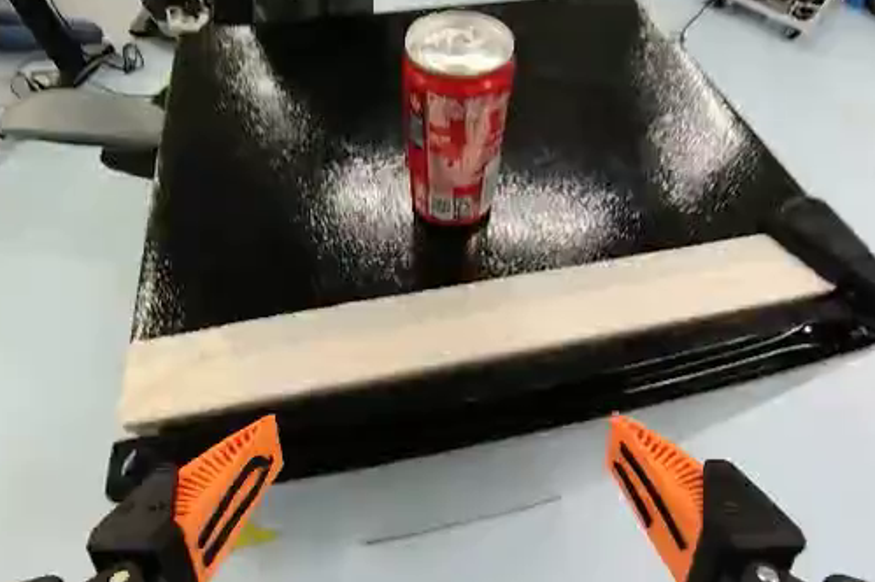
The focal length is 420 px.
- Set the gripper width for the red drink can: how wide is it?
1) 0.055 m
2) 0.103 m
3) 0.030 m
4) 0.016 m
- 1)
- Checking: how far is the red drink can from my camera right now?
1) 0.060 m
2) 0.216 m
3) 0.092 m
4) 0.141 m
- 2)
- How far is the pale strip from where the picture was taken?
1) 0.131 m
2) 0.246 m
- 2)
